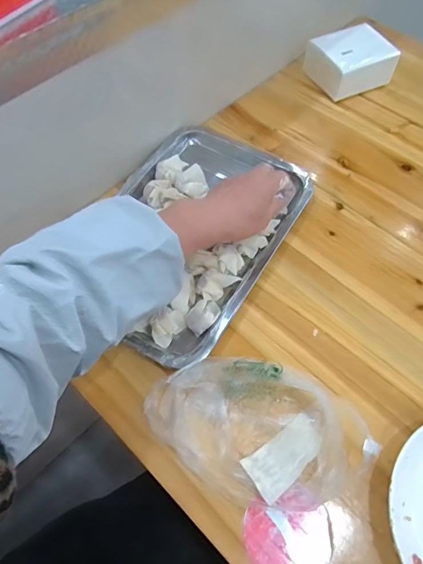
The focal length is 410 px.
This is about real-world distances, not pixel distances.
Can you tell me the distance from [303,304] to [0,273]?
1.001ft

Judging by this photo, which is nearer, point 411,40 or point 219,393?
point 219,393

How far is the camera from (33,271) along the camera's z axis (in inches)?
11.75

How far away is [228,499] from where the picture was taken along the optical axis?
36.5cm

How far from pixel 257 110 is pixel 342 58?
13.9cm

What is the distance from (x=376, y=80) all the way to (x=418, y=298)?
0.36m

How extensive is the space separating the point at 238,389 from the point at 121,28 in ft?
1.22

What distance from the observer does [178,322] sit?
432 millimetres

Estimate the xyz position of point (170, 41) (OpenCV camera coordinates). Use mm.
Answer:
(-46, -267, 460)

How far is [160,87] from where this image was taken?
19.29 inches

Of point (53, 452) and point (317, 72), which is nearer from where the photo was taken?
point (317, 72)

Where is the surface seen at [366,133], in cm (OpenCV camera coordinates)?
(22.1, -21.2, 59.3)

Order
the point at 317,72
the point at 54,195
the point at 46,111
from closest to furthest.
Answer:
the point at 46,111 → the point at 54,195 → the point at 317,72

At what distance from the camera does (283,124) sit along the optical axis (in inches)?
23.55

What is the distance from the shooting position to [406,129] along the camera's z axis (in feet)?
1.96

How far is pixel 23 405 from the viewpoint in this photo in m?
0.25

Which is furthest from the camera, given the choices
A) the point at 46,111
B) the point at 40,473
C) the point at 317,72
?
the point at 40,473

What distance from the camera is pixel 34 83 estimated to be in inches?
14.91

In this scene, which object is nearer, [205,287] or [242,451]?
[242,451]

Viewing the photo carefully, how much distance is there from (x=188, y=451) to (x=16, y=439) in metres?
0.17

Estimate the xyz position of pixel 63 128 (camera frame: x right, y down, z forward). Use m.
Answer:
(-0.156, -0.161, 0.436)

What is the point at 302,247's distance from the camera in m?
0.49

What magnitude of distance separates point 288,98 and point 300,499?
0.54 meters
